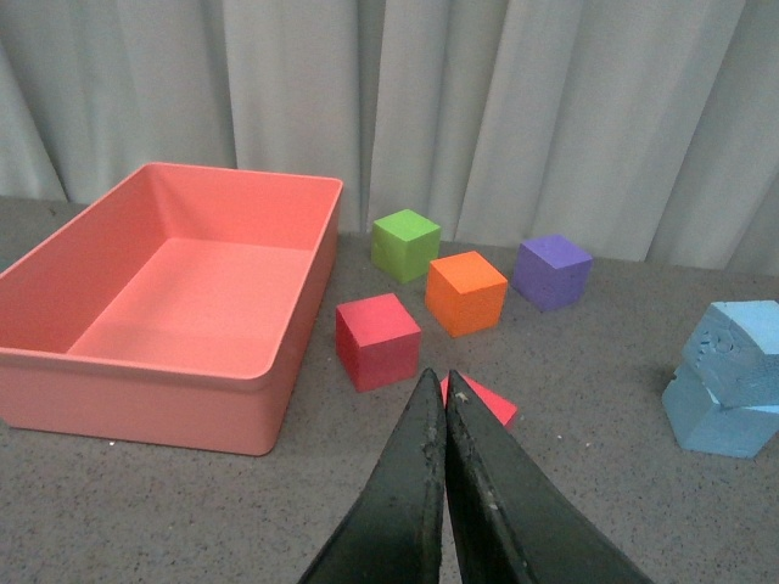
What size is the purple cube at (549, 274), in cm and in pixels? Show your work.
Physical size ≈ 9.1 cm
Endpoints: (539, 308), (561, 236)
Size in pixels = √((561 - 539)² + (308 - 236)²) = 75 px
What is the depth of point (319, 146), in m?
0.618
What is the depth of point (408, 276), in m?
0.588
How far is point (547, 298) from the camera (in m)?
0.550
